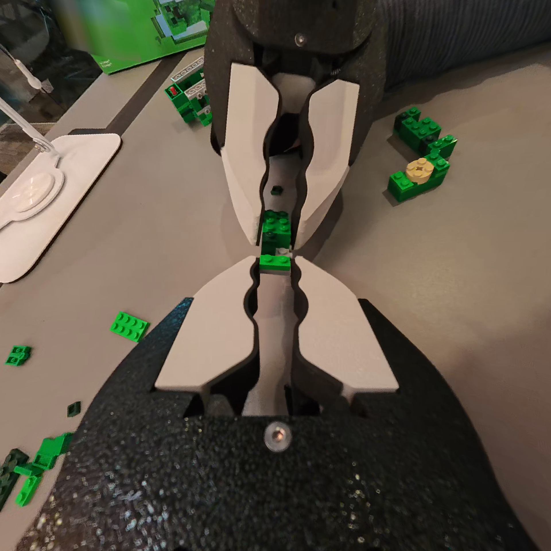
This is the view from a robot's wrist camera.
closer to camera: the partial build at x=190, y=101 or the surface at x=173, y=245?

surface at x=173, y=245

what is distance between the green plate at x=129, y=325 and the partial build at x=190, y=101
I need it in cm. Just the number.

24.1

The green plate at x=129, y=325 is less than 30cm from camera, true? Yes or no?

yes

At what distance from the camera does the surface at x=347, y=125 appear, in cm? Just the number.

12.5

